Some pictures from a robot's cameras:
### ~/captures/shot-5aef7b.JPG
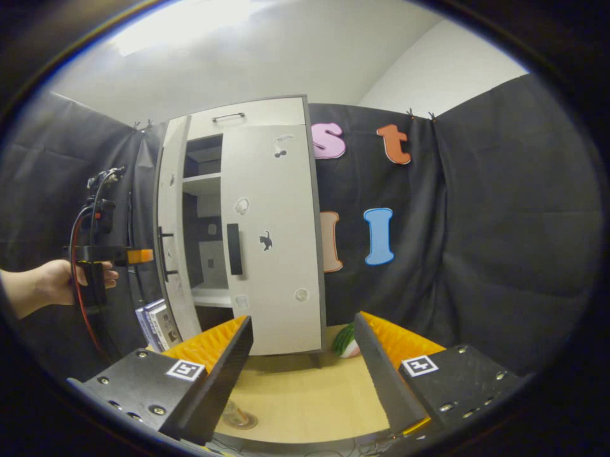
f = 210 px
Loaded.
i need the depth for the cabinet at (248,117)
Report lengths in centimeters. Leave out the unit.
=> 56.7
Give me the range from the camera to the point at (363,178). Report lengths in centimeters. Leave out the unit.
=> 95.4
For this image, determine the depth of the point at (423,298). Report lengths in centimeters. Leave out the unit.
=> 99.5
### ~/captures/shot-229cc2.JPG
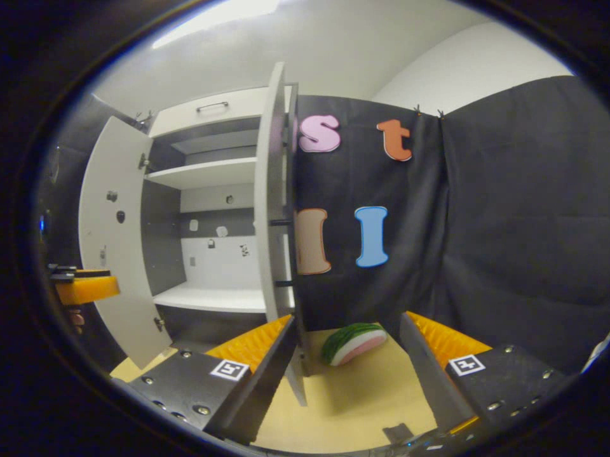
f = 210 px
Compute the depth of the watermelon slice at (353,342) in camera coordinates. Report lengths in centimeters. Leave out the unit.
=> 63.5
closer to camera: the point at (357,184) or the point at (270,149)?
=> point at (270,149)
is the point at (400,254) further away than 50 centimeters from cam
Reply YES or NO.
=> YES.
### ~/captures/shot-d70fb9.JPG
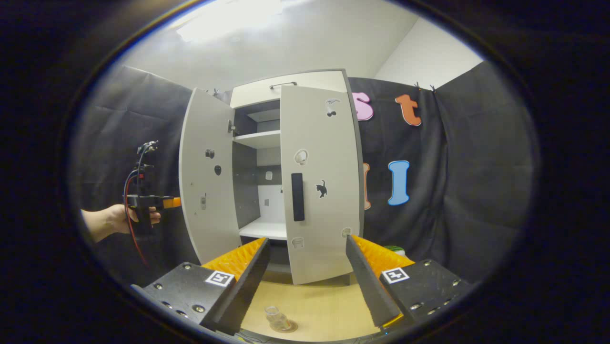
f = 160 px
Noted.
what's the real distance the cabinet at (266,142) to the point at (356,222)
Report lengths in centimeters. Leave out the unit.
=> 55.2
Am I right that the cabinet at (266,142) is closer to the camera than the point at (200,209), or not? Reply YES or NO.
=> NO.
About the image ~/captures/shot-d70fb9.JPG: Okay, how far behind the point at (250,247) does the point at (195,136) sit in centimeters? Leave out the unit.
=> 22.7
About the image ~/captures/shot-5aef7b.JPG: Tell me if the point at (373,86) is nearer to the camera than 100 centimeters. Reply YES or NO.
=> NO.
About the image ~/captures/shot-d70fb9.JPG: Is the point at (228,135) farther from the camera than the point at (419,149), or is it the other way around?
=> point at (419,149)
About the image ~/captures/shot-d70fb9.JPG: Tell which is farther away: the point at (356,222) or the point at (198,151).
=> point at (356,222)
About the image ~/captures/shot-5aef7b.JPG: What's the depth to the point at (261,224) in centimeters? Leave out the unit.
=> 53.3
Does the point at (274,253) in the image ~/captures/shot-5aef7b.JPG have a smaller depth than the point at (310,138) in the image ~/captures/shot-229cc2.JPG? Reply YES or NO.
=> YES.
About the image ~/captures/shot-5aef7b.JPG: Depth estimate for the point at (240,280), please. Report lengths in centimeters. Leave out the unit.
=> 53.1
